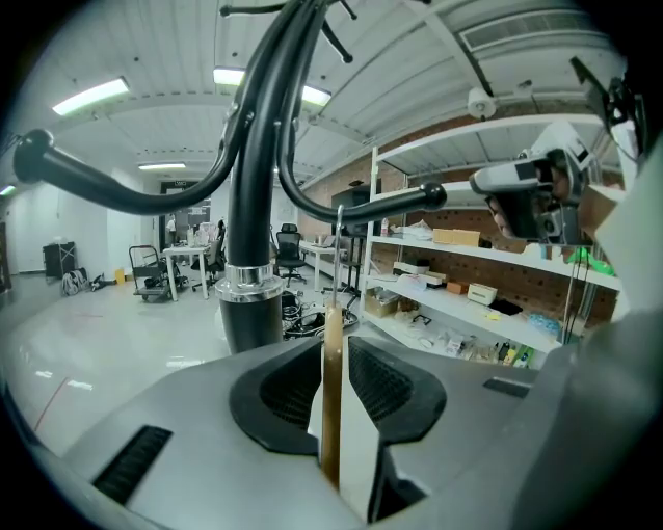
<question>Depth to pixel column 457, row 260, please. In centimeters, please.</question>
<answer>135.3 centimeters</answer>
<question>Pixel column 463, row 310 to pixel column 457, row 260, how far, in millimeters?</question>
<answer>711 millimeters</answer>
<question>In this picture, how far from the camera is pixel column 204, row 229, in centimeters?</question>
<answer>253.7 centimeters</answer>
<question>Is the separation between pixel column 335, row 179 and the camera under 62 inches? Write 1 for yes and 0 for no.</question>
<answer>0</answer>
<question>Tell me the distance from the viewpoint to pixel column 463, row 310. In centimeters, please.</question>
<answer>87.3 centimeters</answer>
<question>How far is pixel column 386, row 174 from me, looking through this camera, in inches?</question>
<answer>82.5 inches</answer>
